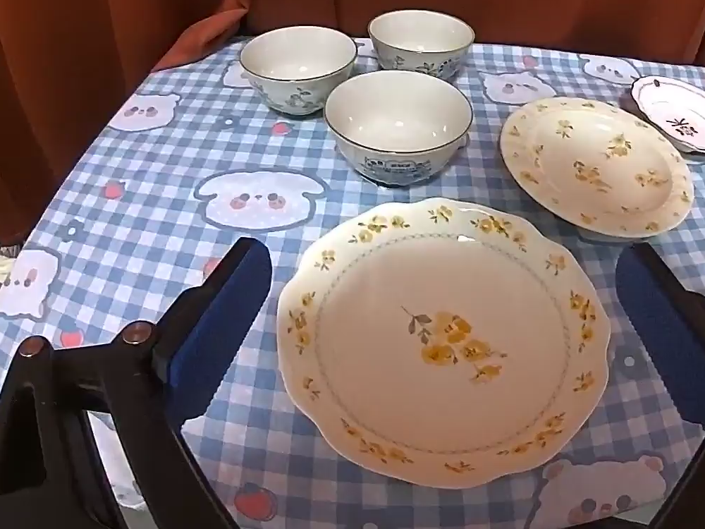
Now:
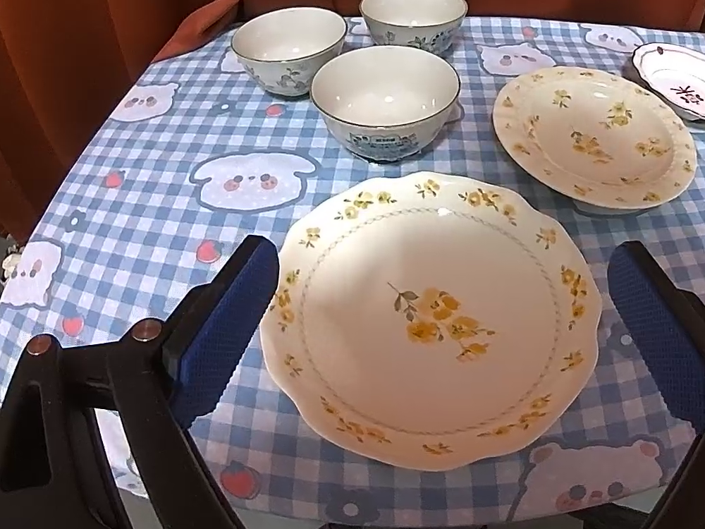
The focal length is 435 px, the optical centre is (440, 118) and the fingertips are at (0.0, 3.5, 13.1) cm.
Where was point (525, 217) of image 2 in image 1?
[535, 244]
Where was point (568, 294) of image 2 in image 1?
[577, 318]
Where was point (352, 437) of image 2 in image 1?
[375, 458]
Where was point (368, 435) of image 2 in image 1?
[390, 456]
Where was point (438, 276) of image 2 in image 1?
[451, 300]
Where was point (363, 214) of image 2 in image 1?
[377, 237]
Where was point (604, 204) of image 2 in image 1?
[608, 232]
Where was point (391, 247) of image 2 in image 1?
[404, 271]
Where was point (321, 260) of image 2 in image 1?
[336, 283]
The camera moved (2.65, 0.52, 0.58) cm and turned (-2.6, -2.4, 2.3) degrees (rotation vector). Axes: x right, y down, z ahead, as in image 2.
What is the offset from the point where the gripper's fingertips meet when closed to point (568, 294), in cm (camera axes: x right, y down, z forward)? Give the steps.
In image 1: (577, 318)
Lens distortion: too large to triangulate
Estimated depth ≈ 26.2 cm
Right of the camera ≈ 8.4 cm
Down from the camera ≈ 11.6 cm
From the fingertips = (right, down, depth) − fingertips = (8.4, 11.6, 26.2) − (0.0, 3.5, 13.1) = (8.4, 8.1, 13.1) cm
Between the fingers? no
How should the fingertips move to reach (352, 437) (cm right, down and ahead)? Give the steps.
In image 1: (375, 458)
Lens distortion: too large to triangulate
Estimated depth ≈ 17.8 cm
Right of the camera ≈ -4.6 cm
Down from the camera ≈ 16.6 cm
From the fingertips = (right, down, depth) − fingertips = (-4.6, 16.6, 17.8) − (0.0, 3.5, 13.1) = (-4.6, 13.1, 4.7) cm
Between the fingers? no
